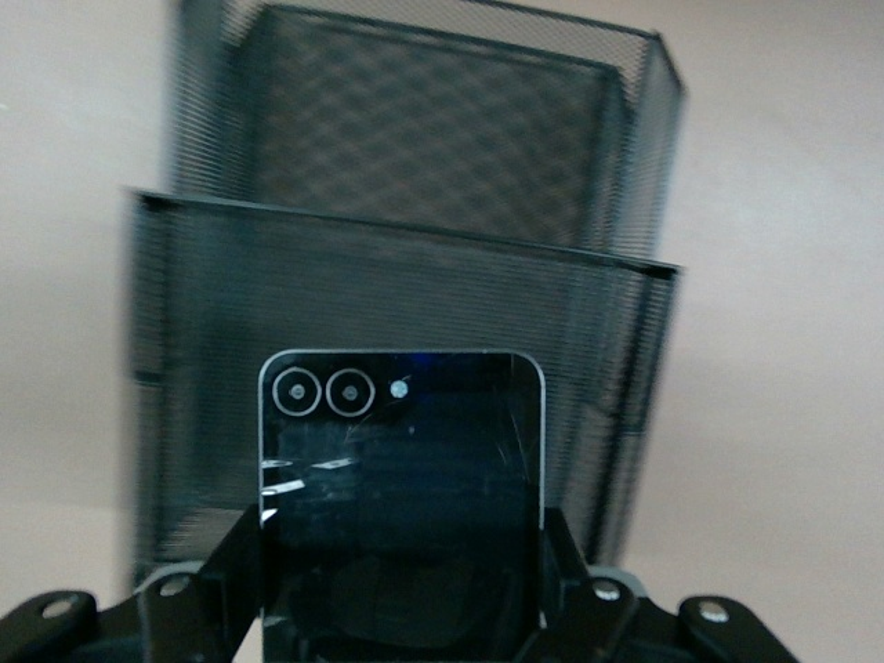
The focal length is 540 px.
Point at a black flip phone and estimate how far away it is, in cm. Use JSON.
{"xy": [404, 456], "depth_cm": 14.2}
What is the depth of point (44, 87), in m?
0.35
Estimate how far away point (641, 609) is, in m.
0.11
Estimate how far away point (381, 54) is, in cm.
35.8
